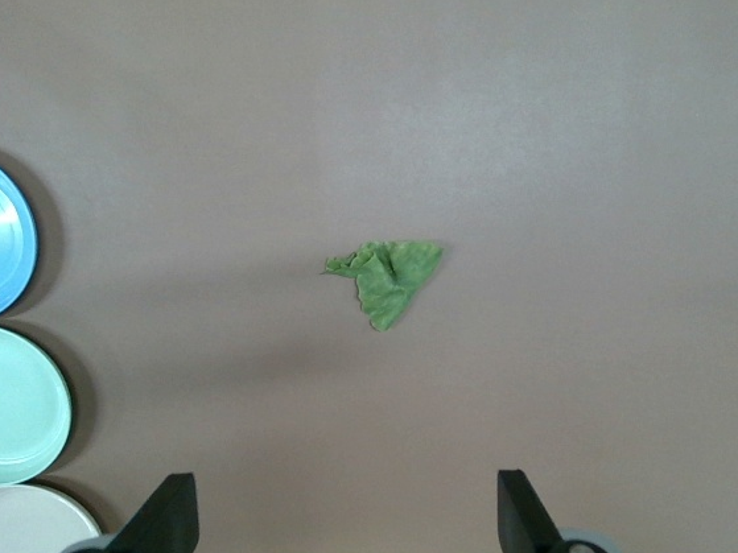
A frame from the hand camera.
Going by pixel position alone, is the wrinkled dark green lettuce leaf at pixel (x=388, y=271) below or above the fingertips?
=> Above.
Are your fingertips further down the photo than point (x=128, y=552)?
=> No.
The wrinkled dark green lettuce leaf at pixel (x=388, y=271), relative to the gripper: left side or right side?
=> Right.
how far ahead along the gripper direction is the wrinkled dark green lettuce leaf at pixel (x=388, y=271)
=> Approx. 41.2 centimetres.
